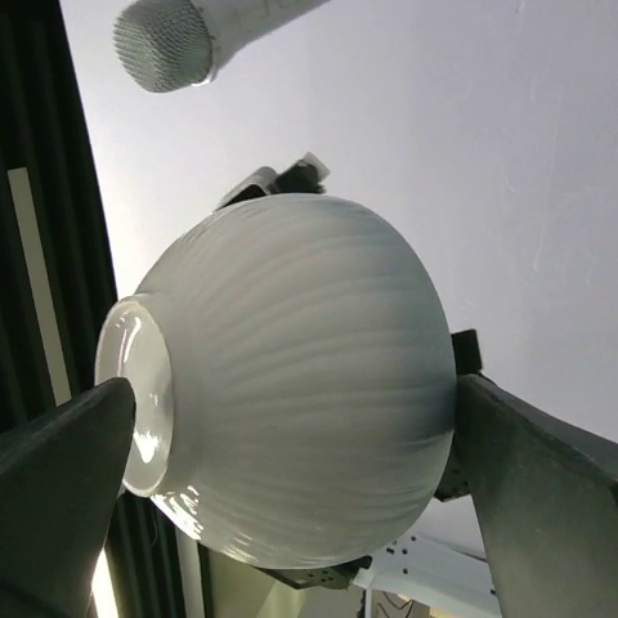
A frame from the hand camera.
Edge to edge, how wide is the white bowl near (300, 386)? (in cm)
9.5 centimeters

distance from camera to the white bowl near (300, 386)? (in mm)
126 millimeters

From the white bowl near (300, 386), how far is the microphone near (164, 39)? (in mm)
203 millimeters

